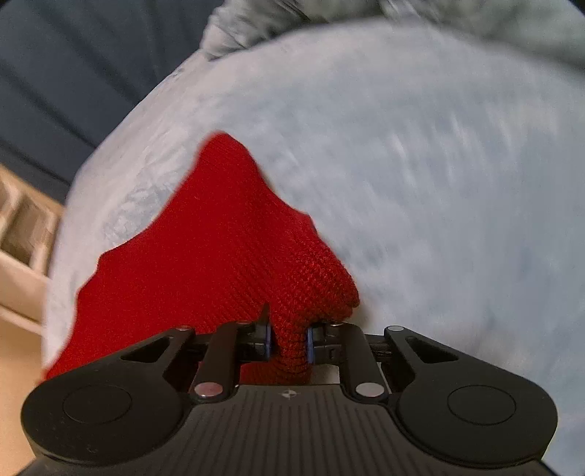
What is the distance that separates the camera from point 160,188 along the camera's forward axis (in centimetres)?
41.1

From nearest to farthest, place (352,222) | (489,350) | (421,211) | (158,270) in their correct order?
(489,350) → (421,211) → (352,222) → (158,270)

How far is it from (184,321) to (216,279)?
4.2 cm

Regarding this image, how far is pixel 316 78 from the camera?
1.139 ft

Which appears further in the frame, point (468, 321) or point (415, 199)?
point (415, 199)

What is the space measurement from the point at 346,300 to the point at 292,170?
0.181 m

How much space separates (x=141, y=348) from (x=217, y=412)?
43mm

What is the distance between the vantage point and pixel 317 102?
1.028 feet

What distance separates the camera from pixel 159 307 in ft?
0.694

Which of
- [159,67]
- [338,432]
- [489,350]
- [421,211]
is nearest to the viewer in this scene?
[338,432]

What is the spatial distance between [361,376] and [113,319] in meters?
0.272

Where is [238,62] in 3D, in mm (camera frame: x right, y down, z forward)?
(-129, -460, 569)

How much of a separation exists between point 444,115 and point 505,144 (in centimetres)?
6.8

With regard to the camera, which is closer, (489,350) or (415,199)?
(489,350)

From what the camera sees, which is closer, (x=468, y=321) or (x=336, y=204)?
(x=468, y=321)

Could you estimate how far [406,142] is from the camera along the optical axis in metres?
0.222

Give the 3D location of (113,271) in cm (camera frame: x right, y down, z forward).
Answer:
(-23.5, 3.4, 30.8)

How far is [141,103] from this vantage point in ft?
3.034

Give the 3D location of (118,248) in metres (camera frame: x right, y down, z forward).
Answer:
(-0.242, 0.004, 0.331)

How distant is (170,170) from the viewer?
0.420 metres

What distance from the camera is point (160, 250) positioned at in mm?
270

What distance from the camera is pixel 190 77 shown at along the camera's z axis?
0.741 meters

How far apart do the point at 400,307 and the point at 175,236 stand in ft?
0.733
